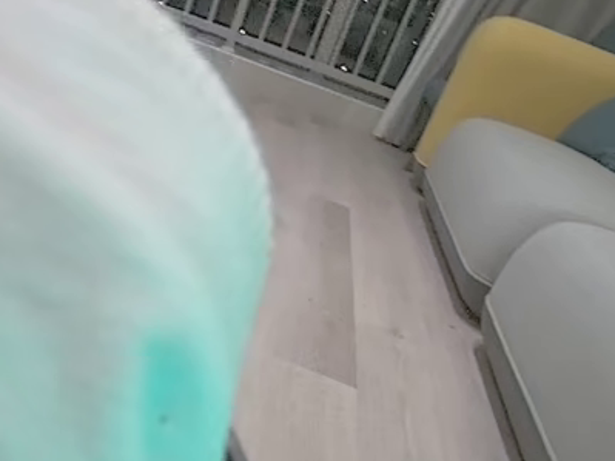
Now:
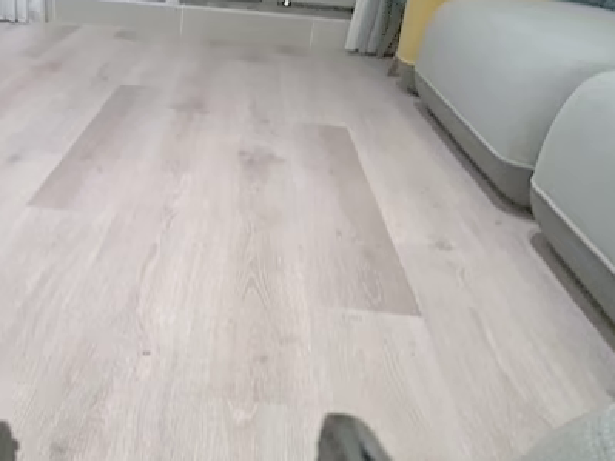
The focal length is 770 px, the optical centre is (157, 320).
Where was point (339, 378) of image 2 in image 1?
[270, 420]
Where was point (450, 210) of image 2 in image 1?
[413, 305]
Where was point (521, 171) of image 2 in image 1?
[481, 287]
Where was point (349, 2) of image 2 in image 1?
[387, 93]
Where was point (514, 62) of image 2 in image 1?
[500, 191]
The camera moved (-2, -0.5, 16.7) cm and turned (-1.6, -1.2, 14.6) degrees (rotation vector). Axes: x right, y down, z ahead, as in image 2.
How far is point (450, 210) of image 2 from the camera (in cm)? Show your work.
Match in image 1: (413, 305)
Lens distortion: small
Corrected for the turn = (413, 305) rotated by (1.6, 1.2, -14.6) degrees = (416, 217)
Shift in x = 416 − 450 = -34 px
Pixels from centre = 416 − 157 = 259 px
Depth = (focal length × move right − pixels from centre × move ahead) / shift = (770 × (-2) − 259 × 16.7) / (-34) = (-1540 − 4325.3) / (-34) = -5865.3 / (-34) = 172.5 cm
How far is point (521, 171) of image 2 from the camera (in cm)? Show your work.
Match in image 1: (481, 287)
Lens distortion: small
Corrected for the turn = (481, 287) rotated by (1.6, 1.2, -14.6) degrees = (479, 182)
Shift in x = 479 − 521 = -42 px
Pixels from centre = 479 − 157 = 322 px
Depth = (focal length × move right − pixels from centre × move ahead) / shift = (770 × (-2) − 322 × 16.7) / (-42) = (-1540 − 5377.4) / (-42) = -6917.4 / (-42) = 164.7 cm
